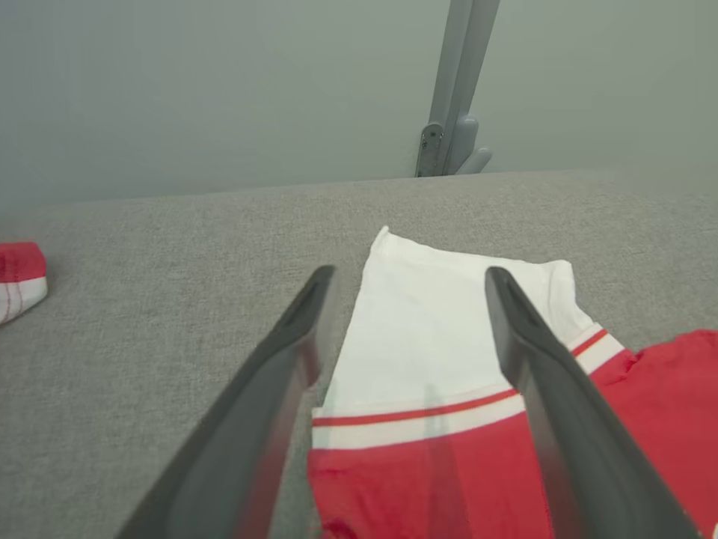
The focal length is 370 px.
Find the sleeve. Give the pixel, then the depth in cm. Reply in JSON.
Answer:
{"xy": [438, 337], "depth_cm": 19.0}

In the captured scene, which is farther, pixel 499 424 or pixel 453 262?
pixel 453 262

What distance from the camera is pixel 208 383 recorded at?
0.574 feet

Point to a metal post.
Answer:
[452,98]

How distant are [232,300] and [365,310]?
0.07 meters

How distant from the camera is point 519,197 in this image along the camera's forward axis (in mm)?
261

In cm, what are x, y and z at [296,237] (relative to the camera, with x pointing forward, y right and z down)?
(23.1, -3.8, -2.0)

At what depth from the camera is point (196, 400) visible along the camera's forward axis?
0.560 ft

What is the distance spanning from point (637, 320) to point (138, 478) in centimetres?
25.6

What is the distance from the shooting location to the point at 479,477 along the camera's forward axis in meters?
0.15

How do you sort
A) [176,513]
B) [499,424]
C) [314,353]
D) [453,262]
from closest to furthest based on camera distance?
[176,513]
[314,353]
[499,424]
[453,262]

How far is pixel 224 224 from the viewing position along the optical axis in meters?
0.24

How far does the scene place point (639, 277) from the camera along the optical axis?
211 mm

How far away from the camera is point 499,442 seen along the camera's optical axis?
15.8cm

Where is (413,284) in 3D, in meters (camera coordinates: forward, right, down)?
(0.210, 0.032, 0.008)

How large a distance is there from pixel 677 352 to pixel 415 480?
6.08 inches

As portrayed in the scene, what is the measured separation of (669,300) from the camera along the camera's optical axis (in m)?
0.20

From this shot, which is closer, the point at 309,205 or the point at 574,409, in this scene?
the point at 574,409

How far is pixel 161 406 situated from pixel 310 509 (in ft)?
0.26
